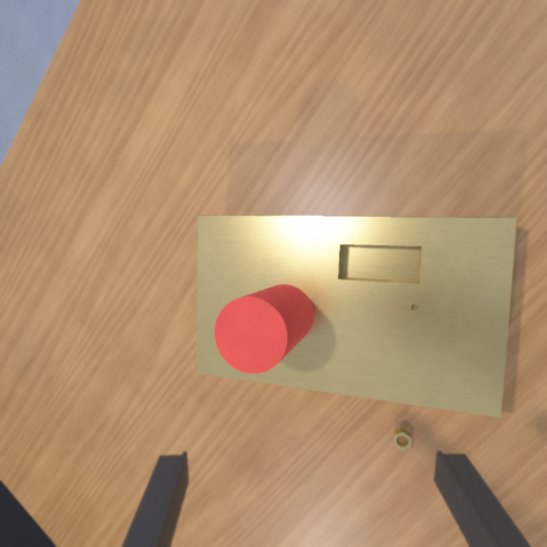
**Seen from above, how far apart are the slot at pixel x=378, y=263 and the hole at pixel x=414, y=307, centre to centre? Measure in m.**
0.035

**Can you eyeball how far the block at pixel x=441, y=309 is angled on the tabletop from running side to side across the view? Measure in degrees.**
2

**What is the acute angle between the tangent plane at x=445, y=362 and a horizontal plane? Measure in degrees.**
0

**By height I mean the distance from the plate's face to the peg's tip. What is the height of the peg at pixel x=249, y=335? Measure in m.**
0.067

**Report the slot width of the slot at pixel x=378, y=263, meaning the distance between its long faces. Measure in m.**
0.023

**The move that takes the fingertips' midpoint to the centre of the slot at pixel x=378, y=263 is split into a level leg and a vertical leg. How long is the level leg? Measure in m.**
0.048

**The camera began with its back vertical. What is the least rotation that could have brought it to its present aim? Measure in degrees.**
72

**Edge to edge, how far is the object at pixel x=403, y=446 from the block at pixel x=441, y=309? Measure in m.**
0.039

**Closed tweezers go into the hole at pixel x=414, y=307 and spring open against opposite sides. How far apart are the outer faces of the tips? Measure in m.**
0.004

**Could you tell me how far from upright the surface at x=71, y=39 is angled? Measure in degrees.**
90

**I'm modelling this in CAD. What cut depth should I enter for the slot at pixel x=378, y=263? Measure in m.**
0.018

